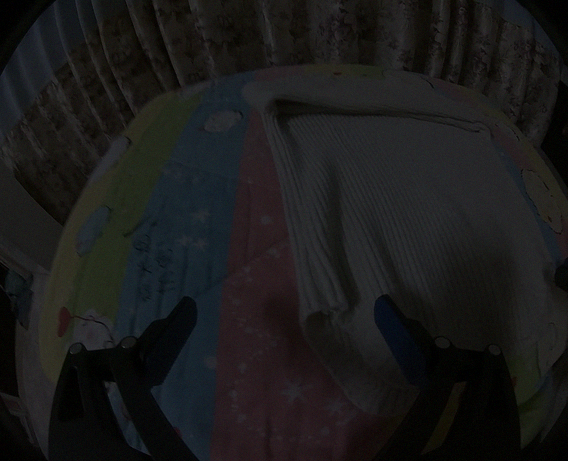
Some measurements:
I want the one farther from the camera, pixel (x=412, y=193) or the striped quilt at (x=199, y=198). striped quilt at (x=199, y=198)
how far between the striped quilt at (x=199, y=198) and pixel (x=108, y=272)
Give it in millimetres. 130
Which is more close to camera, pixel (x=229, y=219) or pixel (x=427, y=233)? pixel (x=427, y=233)
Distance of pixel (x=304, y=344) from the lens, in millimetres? 126
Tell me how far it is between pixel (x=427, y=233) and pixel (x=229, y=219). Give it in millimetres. 169
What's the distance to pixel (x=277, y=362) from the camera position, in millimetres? 121
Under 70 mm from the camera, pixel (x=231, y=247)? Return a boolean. False
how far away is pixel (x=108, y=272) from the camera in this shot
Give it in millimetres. 172
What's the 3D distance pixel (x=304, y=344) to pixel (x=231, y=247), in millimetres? 94
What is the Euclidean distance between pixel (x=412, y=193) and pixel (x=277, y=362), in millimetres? 177
